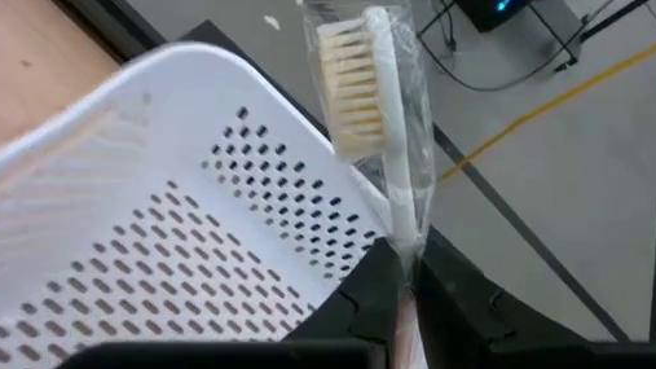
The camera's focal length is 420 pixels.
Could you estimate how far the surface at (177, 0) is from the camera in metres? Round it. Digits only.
1.3

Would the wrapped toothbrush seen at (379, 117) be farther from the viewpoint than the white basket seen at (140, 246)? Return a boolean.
False

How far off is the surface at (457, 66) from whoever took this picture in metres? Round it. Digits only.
1.8

